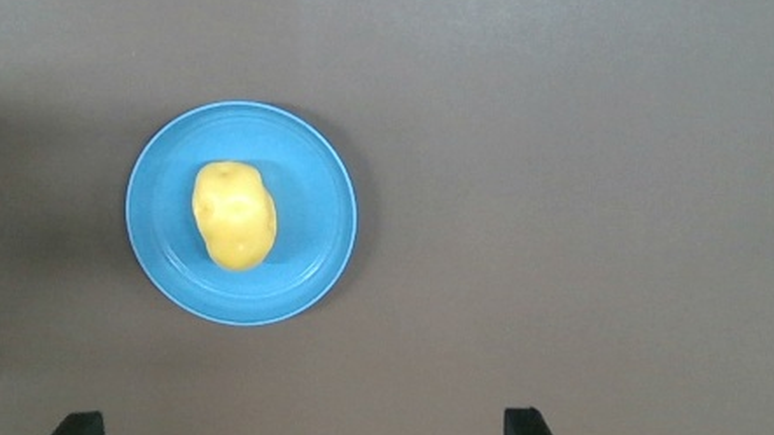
[request] Would the centre of the photo get closer to the potato if the potato were nudged slightly rightward? Format: JSON
[reply] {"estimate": "yes"}
[request] After a horizontal flip of this frame, like a selfie preview, where would the potato appear: right or left? Format: JSON
[reply] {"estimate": "right"}
